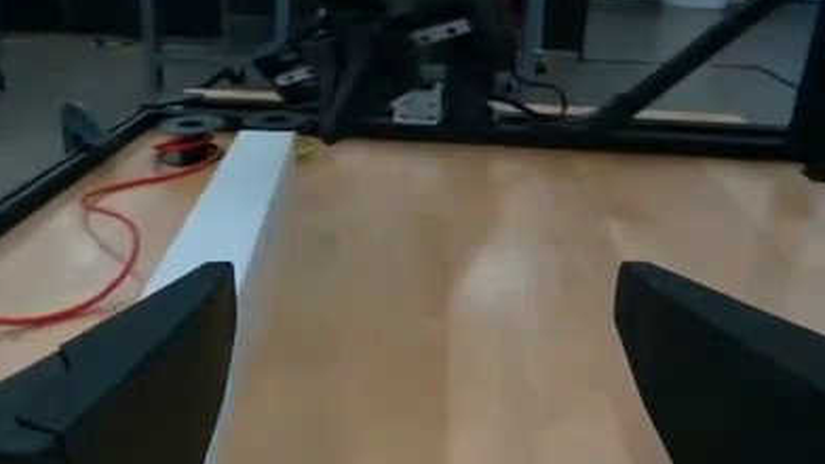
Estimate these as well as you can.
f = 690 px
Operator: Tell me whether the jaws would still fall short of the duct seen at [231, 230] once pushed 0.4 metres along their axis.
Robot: No.
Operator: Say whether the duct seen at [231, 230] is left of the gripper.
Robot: Yes.
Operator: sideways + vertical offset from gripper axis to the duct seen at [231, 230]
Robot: Left: 0.101 metres / down: 0.124 metres.
